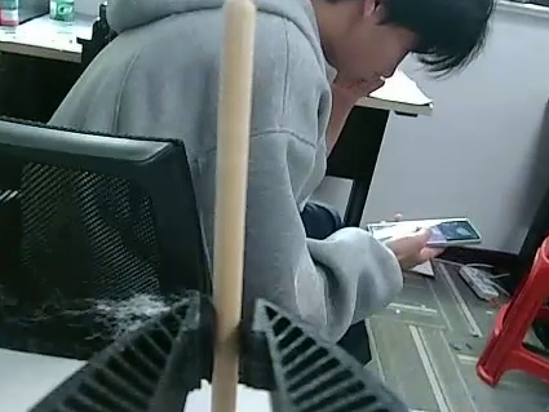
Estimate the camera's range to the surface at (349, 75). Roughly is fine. around 83 centimeters
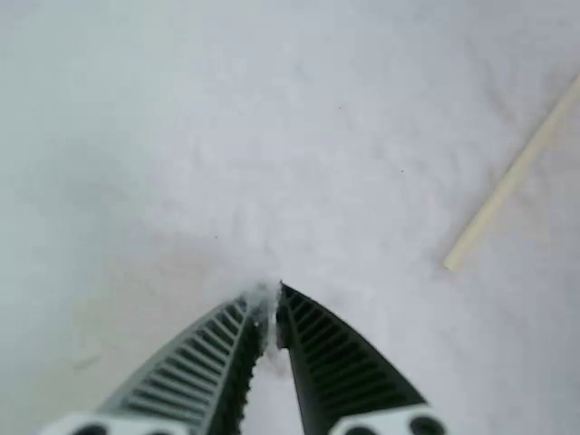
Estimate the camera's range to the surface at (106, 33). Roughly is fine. around 22 centimeters
